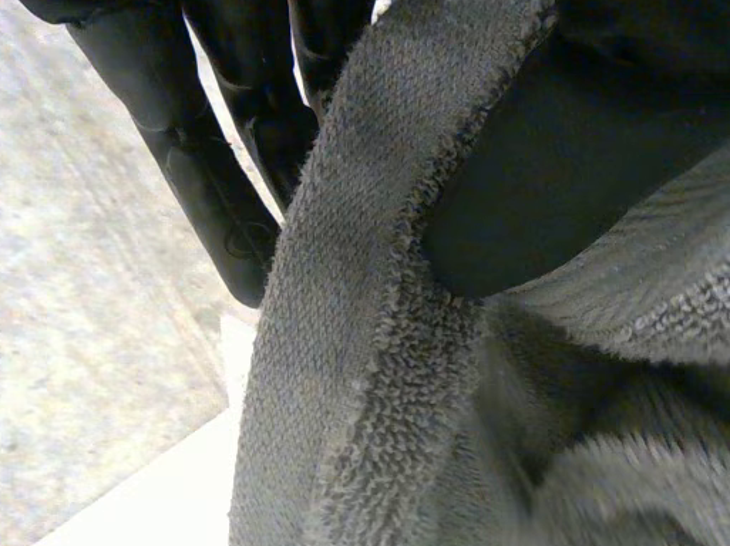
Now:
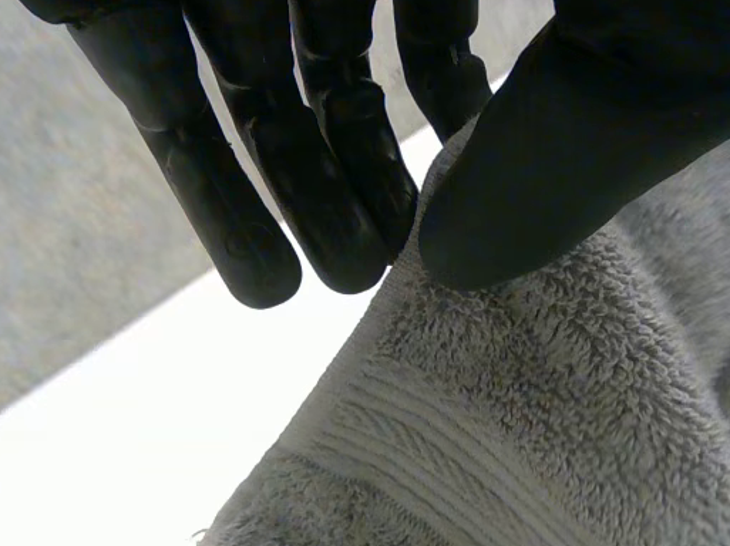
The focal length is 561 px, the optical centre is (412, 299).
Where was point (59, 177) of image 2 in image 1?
[3, 384]
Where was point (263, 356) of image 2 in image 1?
out of view
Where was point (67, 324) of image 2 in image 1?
out of view
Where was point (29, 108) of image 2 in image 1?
out of view
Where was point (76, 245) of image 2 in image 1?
[13, 448]
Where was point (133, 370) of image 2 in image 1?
out of view
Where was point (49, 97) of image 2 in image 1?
[2, 313]
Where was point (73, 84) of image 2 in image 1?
[26, 300]
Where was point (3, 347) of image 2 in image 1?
out of view
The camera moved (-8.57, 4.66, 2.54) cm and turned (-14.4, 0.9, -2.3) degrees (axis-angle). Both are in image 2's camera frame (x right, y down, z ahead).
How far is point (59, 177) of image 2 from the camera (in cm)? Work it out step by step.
Match in image 1: (3, 384)
Lens distortion: small
Corrected for the turn = (3, 384) rotated by (14.4, -0.9, 2.3) degrees = (-10, 226)
Parallax in x = -10 − 59 = -69 px
Pixels from centre = -10 − 412 = -422 px
Depth = (focal length × move right − pixels from centre × move ahead) / parallax = (561 × (-8.57) − (-422) × 2.54) / (-69) = (-4807.77 − (-1071.88)) / (-69) = -3735.89 / (-69) = 54.1 cm
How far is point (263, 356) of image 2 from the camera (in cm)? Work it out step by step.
Match in image 1: out of view, so can't triangulate
Estimated depth ≈ 45.4 cm
